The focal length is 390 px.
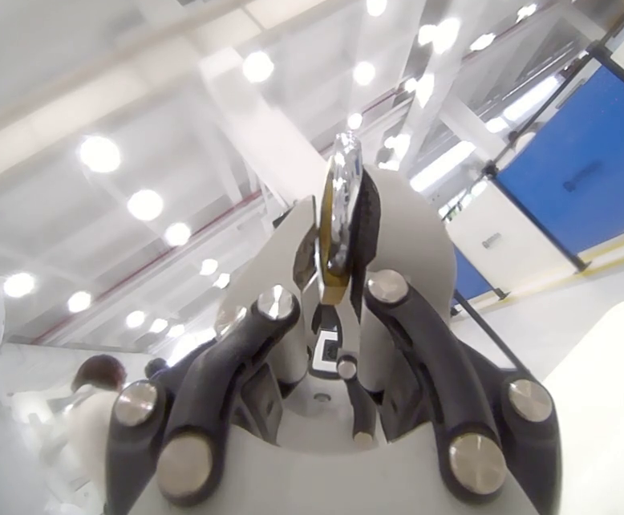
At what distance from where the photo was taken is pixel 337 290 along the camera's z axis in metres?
0.158

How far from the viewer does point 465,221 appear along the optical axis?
387.1cm

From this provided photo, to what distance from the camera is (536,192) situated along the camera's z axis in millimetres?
3018

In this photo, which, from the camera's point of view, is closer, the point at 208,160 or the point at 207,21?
the point at 207,21

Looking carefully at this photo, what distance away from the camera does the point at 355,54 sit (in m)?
3.401

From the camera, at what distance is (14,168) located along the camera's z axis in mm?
2058

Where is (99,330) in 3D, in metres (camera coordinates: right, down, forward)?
(-2.671, 0.914, 5.120)

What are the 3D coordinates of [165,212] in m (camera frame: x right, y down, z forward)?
(-1.488, -0.445, 3.955)

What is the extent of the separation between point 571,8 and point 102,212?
5679 millimetres

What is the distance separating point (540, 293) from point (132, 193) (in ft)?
12.508

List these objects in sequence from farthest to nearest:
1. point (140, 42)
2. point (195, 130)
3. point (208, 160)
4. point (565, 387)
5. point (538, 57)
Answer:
point (538, 57) > point (208, 160) > point (195, 130) > point (140, 42) > point (565, 387)

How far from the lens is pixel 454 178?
5416mm

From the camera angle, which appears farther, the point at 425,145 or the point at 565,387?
the point at 425,145

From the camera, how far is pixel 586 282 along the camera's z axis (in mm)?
2856

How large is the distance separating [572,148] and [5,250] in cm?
431.4

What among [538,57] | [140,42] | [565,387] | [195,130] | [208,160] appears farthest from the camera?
[538,57]

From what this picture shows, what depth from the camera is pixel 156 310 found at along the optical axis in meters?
5.501

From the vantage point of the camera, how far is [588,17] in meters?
3.955

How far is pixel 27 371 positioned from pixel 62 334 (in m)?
0.470

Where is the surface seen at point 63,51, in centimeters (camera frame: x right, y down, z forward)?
(-149.6, -121.7, 220.7)

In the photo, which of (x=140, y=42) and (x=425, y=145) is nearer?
(x=140, y=42)

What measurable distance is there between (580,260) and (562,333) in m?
0.874

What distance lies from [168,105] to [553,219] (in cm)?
321.3
